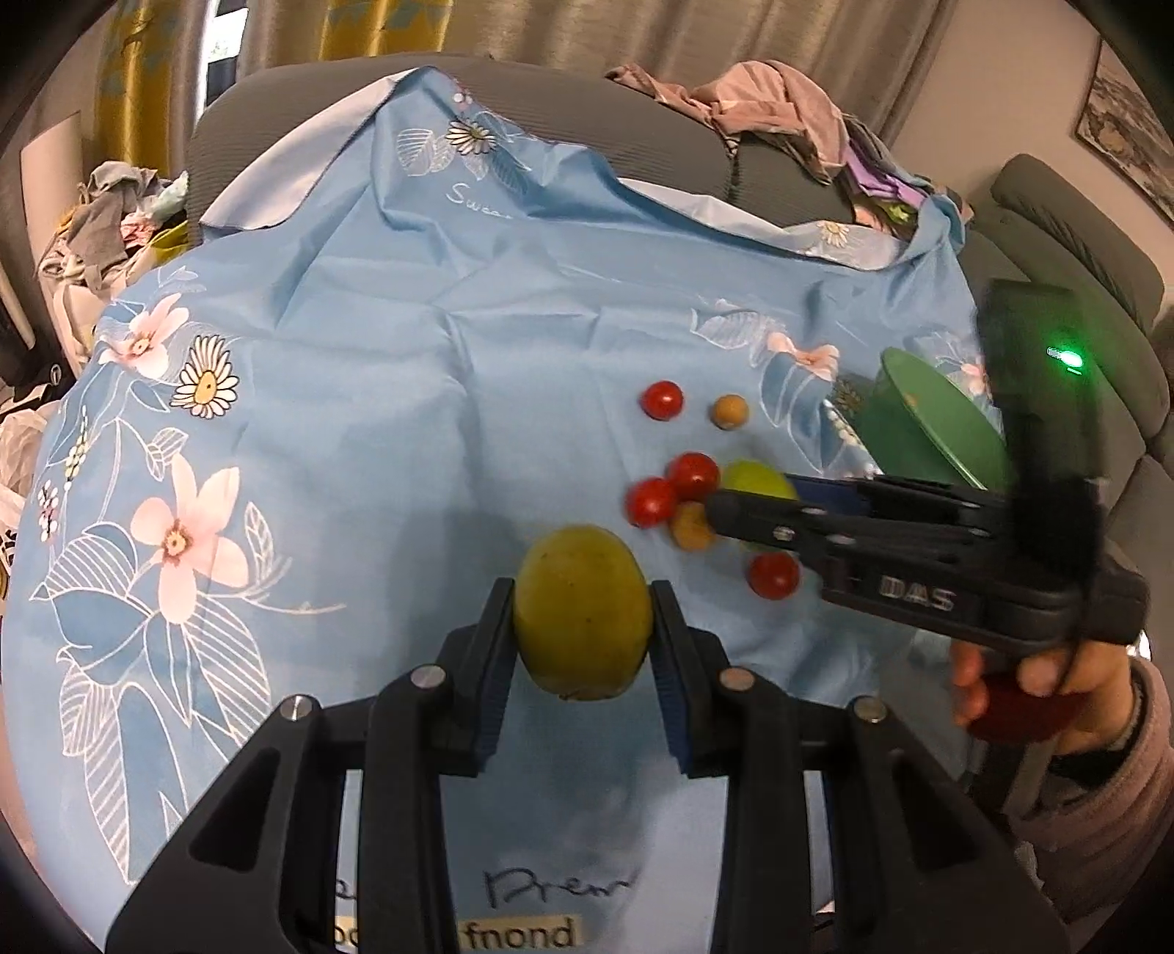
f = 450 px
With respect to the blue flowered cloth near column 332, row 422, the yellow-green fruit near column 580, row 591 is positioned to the right in the frame.
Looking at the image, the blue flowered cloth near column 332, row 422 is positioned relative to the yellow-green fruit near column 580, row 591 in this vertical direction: up.
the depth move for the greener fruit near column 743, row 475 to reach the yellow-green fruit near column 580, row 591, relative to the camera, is closer
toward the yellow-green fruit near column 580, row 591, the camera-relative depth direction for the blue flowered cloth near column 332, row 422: closer
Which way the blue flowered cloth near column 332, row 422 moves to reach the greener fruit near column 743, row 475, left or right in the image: right.
